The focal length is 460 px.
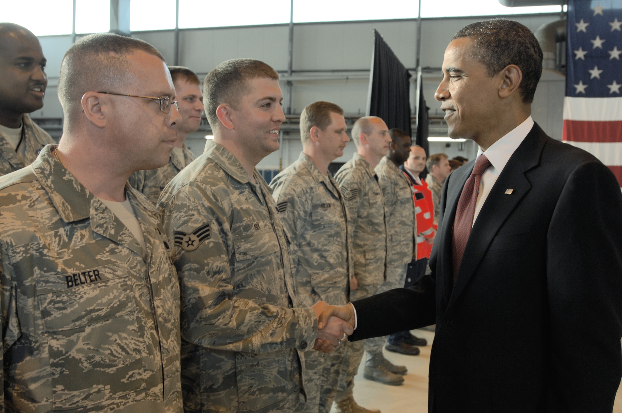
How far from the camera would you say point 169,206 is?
146 cm

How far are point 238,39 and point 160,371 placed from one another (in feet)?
40.4

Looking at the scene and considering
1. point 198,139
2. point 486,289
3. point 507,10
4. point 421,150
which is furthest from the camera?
point 198,139

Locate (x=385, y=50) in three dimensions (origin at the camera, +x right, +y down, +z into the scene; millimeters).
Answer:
(1043, -2180, 6438)

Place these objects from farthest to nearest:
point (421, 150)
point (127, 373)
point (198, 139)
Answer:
point (198, 139) > point (421, 150) > point (127, 373)

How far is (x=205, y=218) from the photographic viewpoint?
1.41 meters

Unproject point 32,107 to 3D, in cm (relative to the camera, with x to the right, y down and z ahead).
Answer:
(-112, -40, 186)

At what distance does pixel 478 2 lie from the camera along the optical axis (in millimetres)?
10883

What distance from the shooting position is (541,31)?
966 cm

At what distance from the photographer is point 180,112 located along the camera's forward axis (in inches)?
102

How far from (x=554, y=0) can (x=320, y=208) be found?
7713 millimetres

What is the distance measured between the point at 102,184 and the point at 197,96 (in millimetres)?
1595

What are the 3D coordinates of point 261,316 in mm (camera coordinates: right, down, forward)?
(-152, 336, 1404)

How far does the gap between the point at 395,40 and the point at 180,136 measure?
10000mm

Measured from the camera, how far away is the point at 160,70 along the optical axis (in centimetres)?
119

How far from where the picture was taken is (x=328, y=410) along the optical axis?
2.64m

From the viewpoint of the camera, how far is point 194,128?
2.63m

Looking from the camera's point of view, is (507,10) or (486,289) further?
(507,10)

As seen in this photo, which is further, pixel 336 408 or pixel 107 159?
pixel 336 408

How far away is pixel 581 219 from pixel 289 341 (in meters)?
0.88

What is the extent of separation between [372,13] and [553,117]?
5.16 m

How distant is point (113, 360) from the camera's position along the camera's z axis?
3.27 ft

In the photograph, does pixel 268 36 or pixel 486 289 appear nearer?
pixel 486 289
